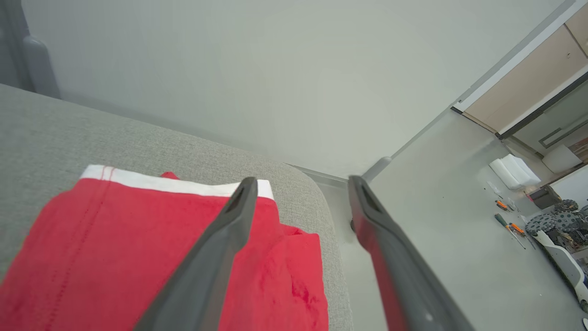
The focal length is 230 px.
The distance from the camera to the spot at pixel (x=276, y=45) is 19.0 inches.
In the real scene, the spot at pixel (x=216, y=83) and the spot at pixel (x=276, y=45) are separated by 6.6 inches, point to point.
Between the spot at pixel (x=416, y=54) and the spot at pixel (x=270, y=79), the distance is 13.9 inches.
Of the spot at pixel (x=208, y=93) and the spot at pixel (x=325, y=122), nearest the camera position is the spot at pixel (x=208, y=93).
Seen from the camera, the spot at pixel (x=358, y=143) lies further off than the spot at pixel (x=270, y=79) by about 8.2 inches.
The photo places the spot at pixel (x=216, y=83) at a depth of 21.0 inches.
The depth of the spot at pixel (x=416, y=54) is 21.1 inches.
The spot at pixel (x=358, y=143) and the spot at pixel (x=208, y=93) sit about 18.7 inches from each other.
